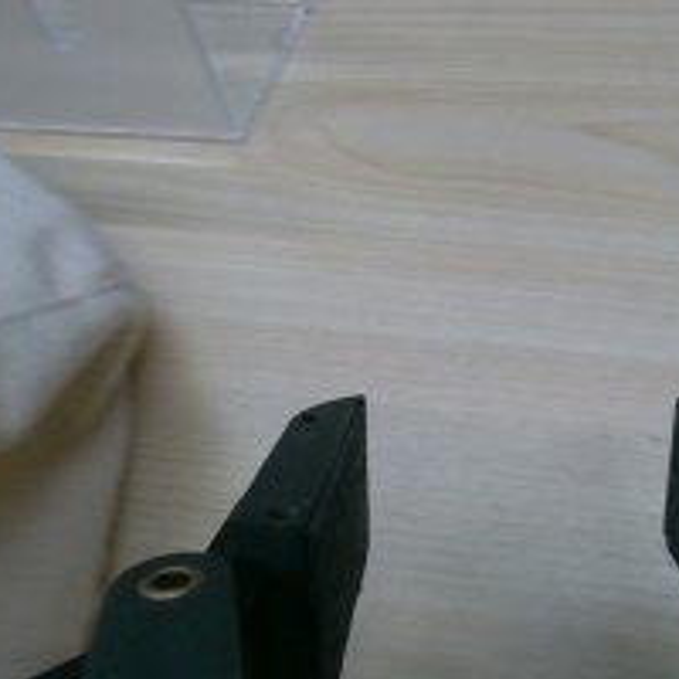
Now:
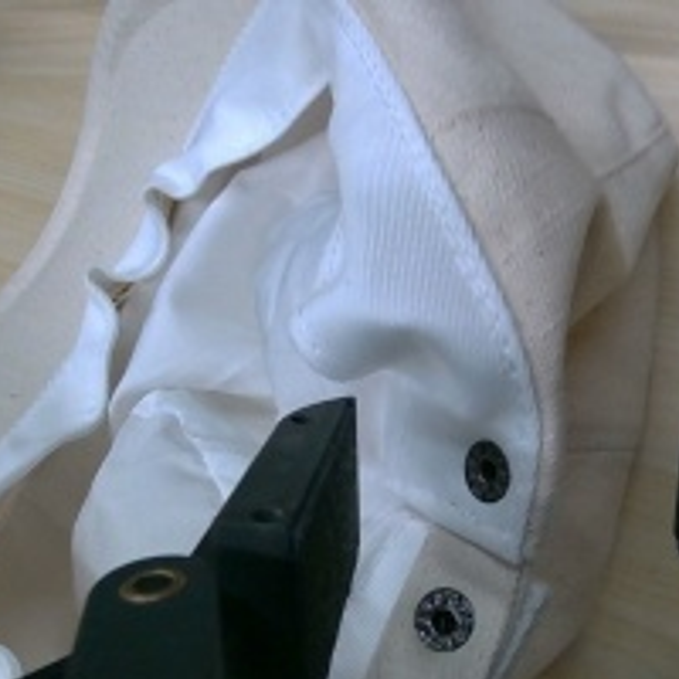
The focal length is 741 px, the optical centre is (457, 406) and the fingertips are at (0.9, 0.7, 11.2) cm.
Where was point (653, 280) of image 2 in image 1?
[116, 456]
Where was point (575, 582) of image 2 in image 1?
out of view
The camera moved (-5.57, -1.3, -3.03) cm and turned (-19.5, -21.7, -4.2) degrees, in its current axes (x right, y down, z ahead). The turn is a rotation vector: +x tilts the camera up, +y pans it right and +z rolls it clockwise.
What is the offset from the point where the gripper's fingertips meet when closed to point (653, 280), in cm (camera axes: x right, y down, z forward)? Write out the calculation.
Same point in image 1: (116, 456)
Lens distortion: small
Corrected for the turn = (116, 456) rotated by (19.5, 21.7, 4.2) degrees = (420, 189)
Disparity in x = 420 - 653 = -233 px
Pixels from centre = 420 - 457 = -37 px
Depth = (focal length * move right - pixels from centre * move ahead) / disparity = (741 * (-5.57) - (-37) * (-3.03)) / (-233) = (-4127.37 - 112.11) / (-233) = -4239.48 / (-233) = 18.2 cm
Right of the camera = (x - centre x) * depth / focal length = (653 - 457) * 18.2 / 741 = 4.8 cm
Down from the camera = (y - centre y) * depth / focal length = (280 - 406) * 18.2 / 741 = -3.1 cm
Offset = (right, down, depth) - fingertips = (4.8, -3.1, 18.2) - (0.9, 0.7, 11.2) = (3.9, -3.8, 7.0) cm
If I closed now, would that point be between the fingertips? no
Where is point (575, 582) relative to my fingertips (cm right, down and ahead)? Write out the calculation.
Same point in image 1: out of view, so can't triangulate
Depth by eye ≈ 16.1 cm
Right of the camera = (x - centre x) * depth / focal length = (575 - 457) * 16.1 / 741 = 2.6 cm
Down from the camera = (y - centre y) * depth / focal length = (582 - 406) * 16.1 / 741 = 3.8 cm
Offset = (right, down, depth) - fingertips = (2.6, 3.8, 16.1) - (0.9, 0.7, 11.2) = (1.7, 3.1, 4.9) cm
If I closed now, would that point be between the fingertips? no
